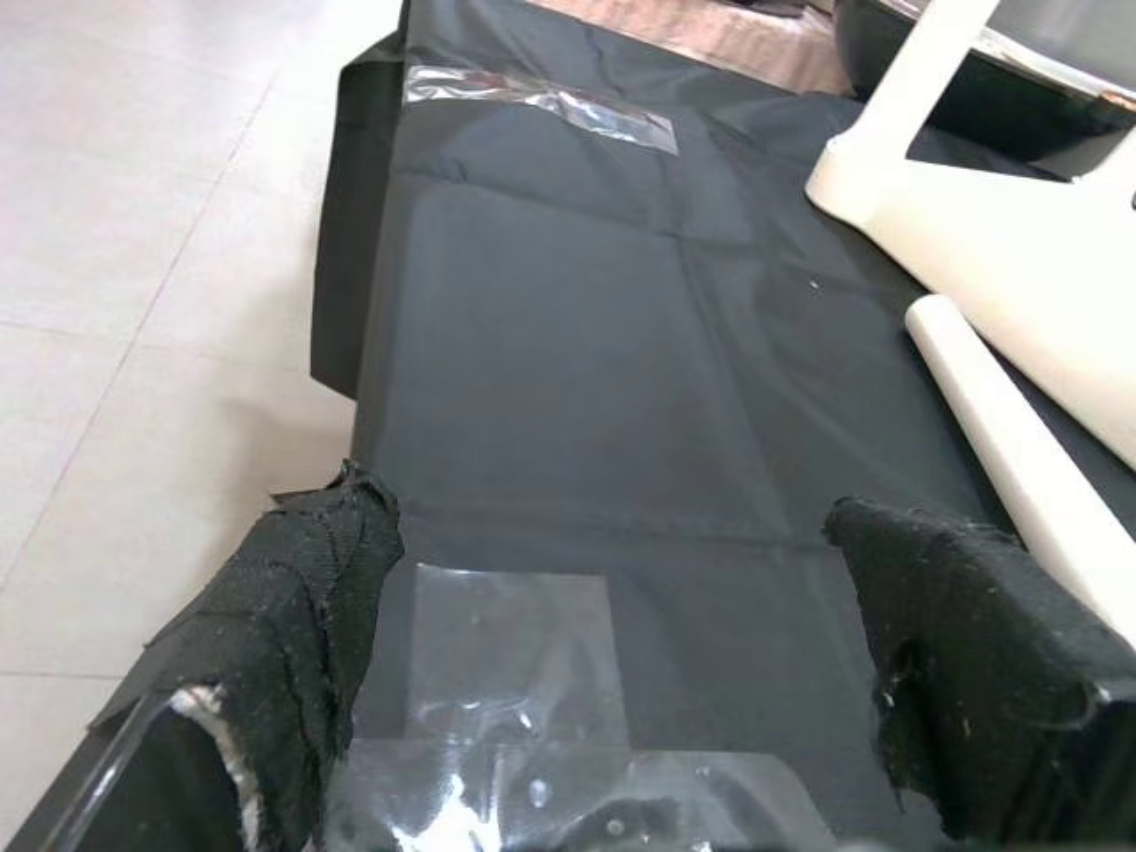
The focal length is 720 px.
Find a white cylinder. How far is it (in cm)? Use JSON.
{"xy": [980, 382], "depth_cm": 34.5}
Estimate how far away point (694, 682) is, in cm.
19.5
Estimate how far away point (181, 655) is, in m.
0.060
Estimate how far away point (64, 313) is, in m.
0.952
